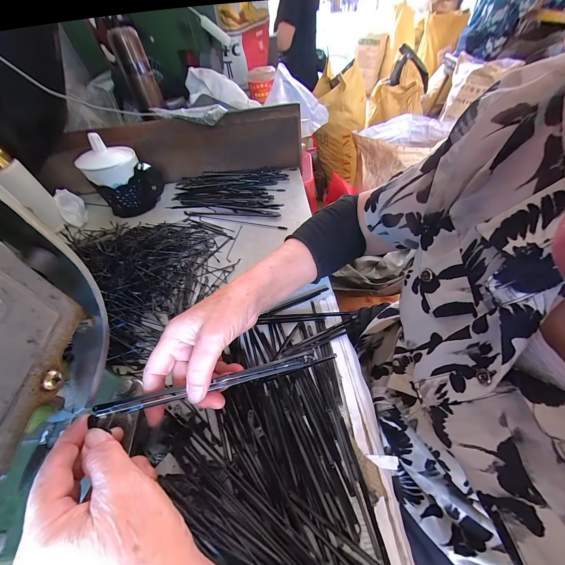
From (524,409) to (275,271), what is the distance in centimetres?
21.8

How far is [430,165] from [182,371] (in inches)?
12.08

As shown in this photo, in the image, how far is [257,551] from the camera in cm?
17.5

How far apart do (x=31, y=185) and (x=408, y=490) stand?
725 mm

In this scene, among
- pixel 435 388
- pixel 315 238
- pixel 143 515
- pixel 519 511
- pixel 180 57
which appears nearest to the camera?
pixel 143 515

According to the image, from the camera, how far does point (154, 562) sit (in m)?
0.118

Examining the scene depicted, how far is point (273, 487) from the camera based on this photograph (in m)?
0.203

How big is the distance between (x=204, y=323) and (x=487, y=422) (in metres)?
0.232

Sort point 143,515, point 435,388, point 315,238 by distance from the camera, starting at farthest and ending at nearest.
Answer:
point 315,238 → point 435,388 → point 143,515

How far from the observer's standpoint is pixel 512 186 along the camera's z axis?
179mm

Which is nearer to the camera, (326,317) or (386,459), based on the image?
(386,459)

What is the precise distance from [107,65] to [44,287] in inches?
33.65

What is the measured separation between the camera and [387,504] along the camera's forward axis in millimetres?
189

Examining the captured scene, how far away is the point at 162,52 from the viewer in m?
0.665

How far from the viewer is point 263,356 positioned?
27.8cm

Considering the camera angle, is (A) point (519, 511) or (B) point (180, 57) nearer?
(A) point (519, 511)

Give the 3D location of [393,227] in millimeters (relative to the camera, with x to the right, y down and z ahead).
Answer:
(125, -63, 276)

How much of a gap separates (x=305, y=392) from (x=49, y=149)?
0.626 metres

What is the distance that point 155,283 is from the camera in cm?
33.2

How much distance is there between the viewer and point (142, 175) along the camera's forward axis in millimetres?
431

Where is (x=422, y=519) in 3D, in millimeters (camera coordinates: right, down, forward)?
(155, 261, 269)

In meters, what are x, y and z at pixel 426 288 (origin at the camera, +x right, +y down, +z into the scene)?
(0.140, 0.006, 0.237)

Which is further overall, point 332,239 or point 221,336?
point 332,239
